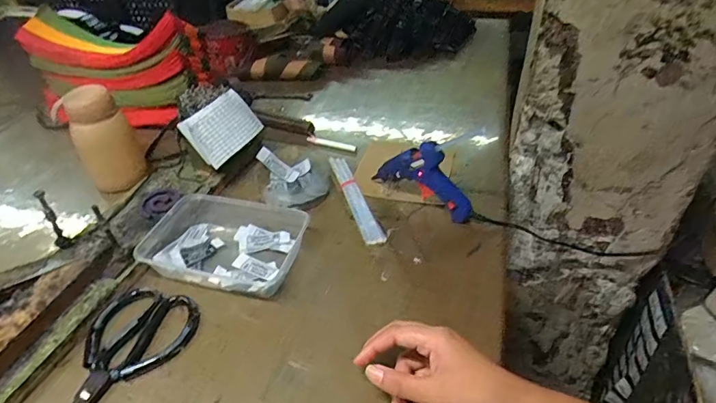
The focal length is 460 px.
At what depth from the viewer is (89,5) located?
1115 millimetres

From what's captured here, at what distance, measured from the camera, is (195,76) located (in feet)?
2.472

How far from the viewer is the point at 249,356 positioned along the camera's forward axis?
0.437 metres

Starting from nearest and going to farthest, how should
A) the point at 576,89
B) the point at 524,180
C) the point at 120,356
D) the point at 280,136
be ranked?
the point at 120,356
the point at 576,89
the point at 524,180
the point at 280,136

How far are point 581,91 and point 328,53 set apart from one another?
59.3cm

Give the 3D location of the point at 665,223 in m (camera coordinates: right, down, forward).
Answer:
(0.378, 0.027, 0.563)

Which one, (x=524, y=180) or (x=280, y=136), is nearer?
(x=524, y=180)

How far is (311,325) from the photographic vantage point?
1.523 feet

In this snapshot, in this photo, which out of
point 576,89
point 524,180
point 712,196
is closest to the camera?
point 576,89

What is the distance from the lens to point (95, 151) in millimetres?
631

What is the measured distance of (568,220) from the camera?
0.602 meters

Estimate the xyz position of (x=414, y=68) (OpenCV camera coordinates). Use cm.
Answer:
(12.6, -29.7, 102.3)

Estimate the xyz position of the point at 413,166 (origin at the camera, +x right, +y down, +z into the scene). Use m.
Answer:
(0.068, -0.043, 0.561)

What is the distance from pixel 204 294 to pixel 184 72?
0.407 metres

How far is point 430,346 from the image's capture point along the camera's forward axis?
36.8cm

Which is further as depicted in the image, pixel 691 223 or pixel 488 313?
pixel 691 223

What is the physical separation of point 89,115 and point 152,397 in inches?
15.45

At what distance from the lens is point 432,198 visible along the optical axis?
0.588 meters

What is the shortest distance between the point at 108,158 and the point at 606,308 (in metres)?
0.752

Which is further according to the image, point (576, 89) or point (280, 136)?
point (280, 136)

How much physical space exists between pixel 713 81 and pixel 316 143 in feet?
1.669

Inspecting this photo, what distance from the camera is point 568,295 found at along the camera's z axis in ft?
2.259

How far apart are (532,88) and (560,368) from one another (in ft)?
1.708
